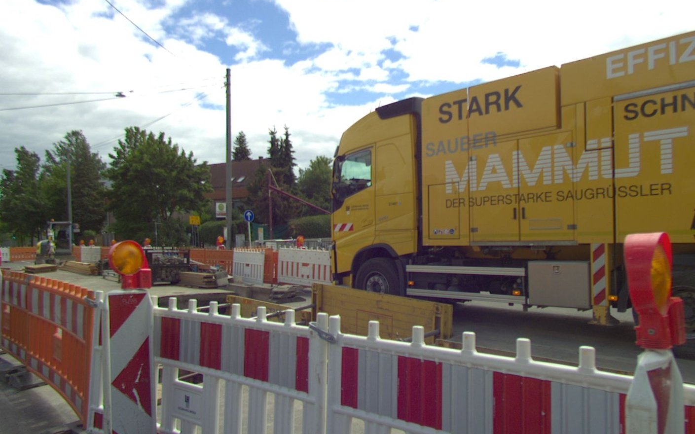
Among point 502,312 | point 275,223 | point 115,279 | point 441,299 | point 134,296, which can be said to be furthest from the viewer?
point 275,223

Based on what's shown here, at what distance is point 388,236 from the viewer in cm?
860

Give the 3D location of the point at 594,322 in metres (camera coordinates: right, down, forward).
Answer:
(3.87, 1.61, 7.81)

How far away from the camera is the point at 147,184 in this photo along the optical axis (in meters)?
40.4

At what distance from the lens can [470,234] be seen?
23.7 ft

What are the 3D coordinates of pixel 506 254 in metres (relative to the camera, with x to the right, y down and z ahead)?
(2.50, 0.58, 7.79)

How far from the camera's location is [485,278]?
8.03 metres

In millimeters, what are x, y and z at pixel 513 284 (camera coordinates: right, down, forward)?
(2505, 994, 7480)

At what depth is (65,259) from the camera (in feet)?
80.5

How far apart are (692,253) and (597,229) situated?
5672 millimetres

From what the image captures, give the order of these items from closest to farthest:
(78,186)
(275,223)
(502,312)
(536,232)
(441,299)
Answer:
(536,232) → (441,299) → (502,312) → (275,223) → (78,186)

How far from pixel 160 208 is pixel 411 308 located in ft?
124

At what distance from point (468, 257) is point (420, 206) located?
1.15m

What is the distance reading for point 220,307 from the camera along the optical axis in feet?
36.0

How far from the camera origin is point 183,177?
4191cm

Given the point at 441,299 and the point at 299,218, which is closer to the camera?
the point at 441,299

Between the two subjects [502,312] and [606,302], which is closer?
[606,302]

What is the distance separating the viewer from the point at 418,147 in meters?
8.30

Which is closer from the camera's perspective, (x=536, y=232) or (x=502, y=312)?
(x=536, y=232)

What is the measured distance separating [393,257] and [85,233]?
6275cm

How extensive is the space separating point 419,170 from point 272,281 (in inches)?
252

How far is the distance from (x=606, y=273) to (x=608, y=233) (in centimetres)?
50

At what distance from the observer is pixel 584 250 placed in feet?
23.0
